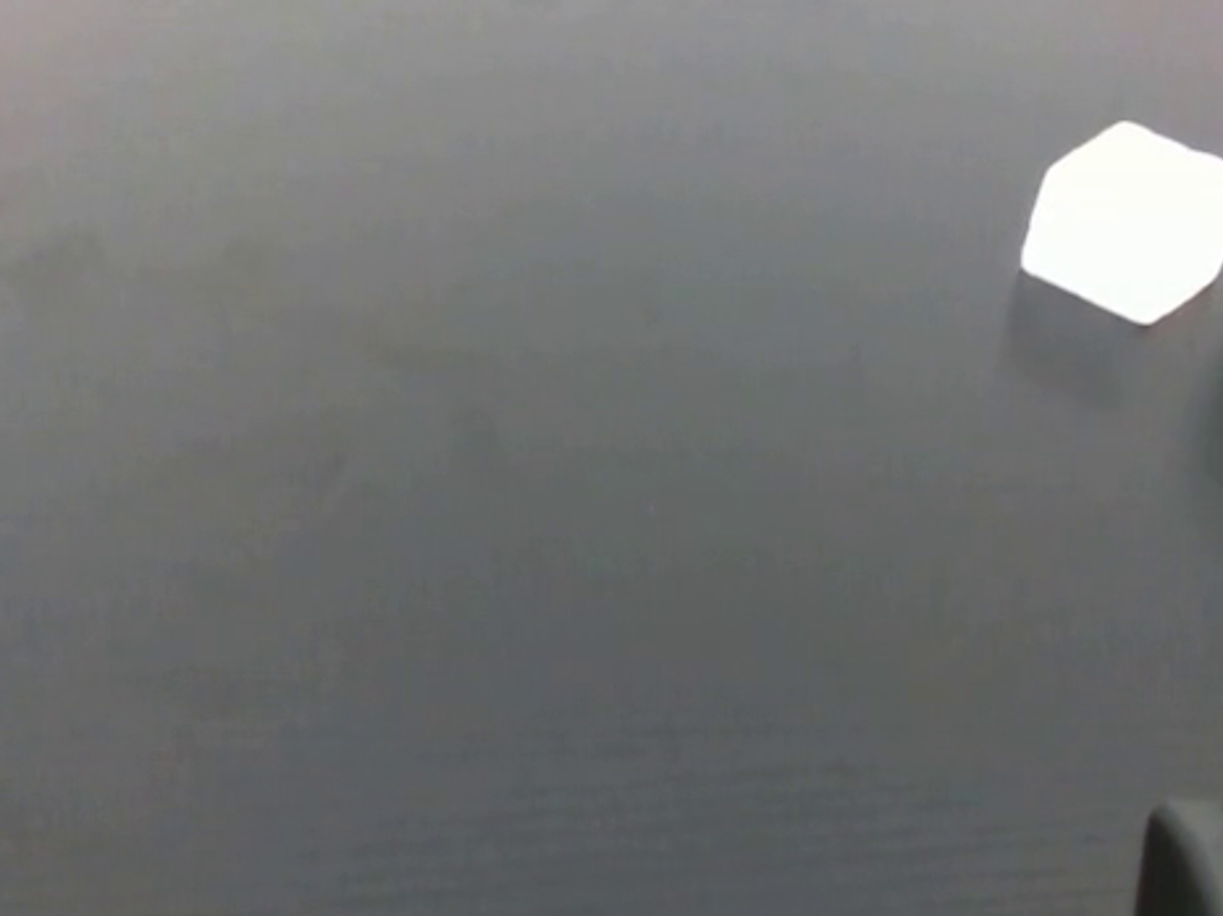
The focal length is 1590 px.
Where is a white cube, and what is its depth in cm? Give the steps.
Position in the image: (1135, 219)
Edges: (1099, 306), (1167, 138)
Span in pixels = √((1167 − 1099)² + (306 − 138)²) = 181 px
Real span ≈ 4.3 cm
Distance = focal length × real span ÷ span in pixels = 1590 × 4.3 ÷ 181 = 37.8 cm
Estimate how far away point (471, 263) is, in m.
0.373
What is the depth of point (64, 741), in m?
0.252
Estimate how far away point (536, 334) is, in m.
0.352
